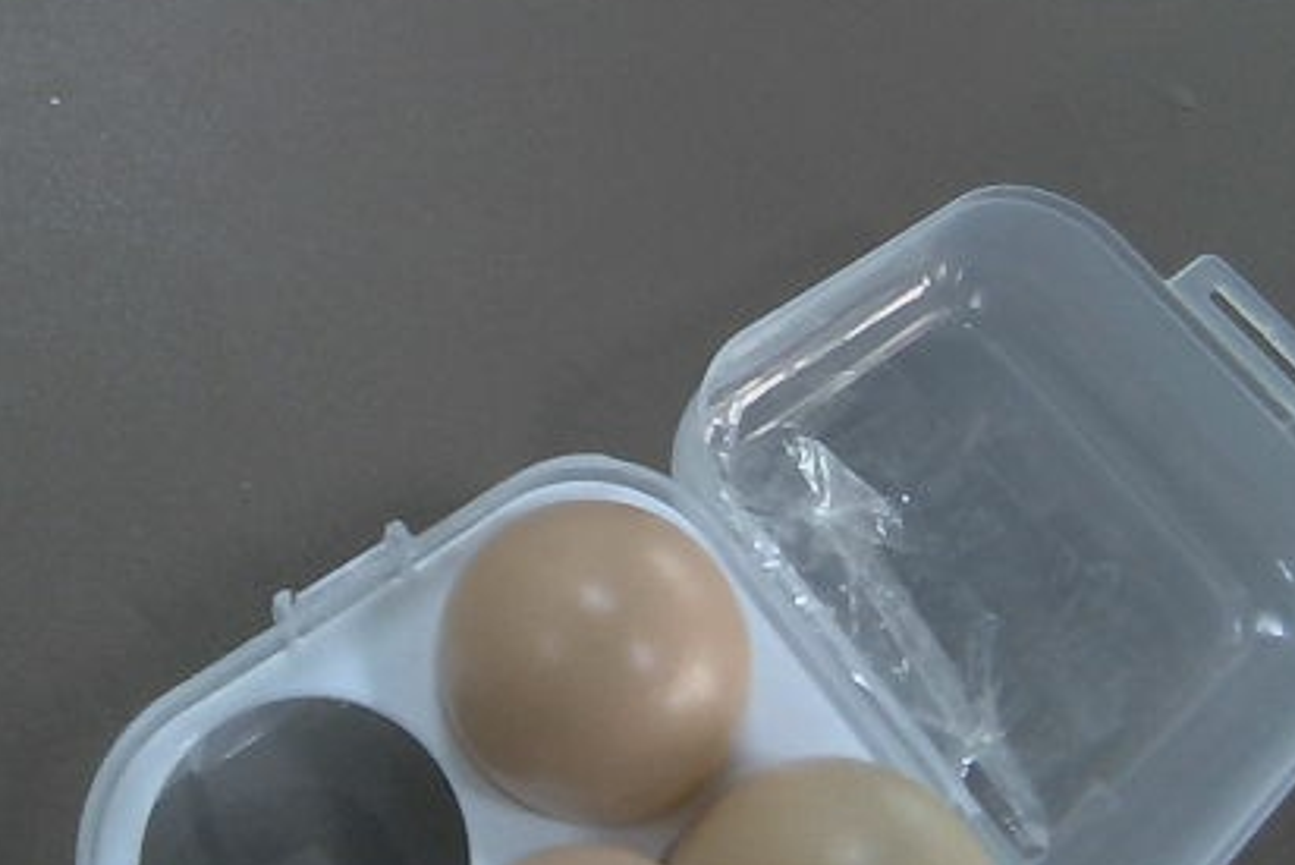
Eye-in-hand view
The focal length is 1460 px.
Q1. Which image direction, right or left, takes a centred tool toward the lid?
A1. Right

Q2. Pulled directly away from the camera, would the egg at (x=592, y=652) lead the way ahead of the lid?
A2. No

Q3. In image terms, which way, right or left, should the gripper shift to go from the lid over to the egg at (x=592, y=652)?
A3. Left

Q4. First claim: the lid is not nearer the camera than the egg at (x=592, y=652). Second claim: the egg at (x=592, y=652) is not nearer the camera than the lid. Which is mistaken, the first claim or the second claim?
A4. The second claim

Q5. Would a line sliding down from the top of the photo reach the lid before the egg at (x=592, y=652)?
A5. Yes

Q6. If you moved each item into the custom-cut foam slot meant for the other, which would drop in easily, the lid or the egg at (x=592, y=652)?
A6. The egg

